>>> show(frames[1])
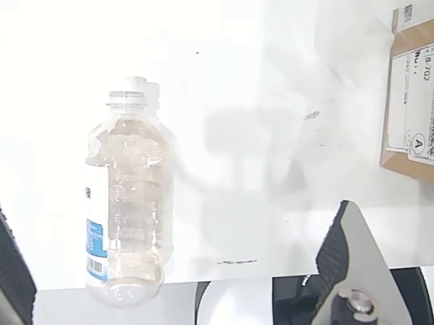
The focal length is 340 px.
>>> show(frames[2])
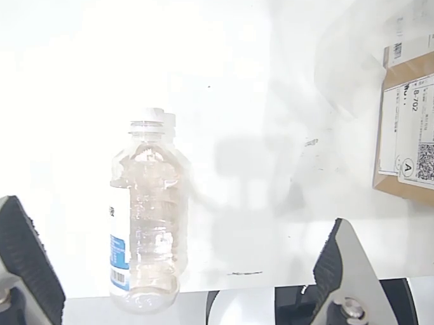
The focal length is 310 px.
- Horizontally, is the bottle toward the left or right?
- left
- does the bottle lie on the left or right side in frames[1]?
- left
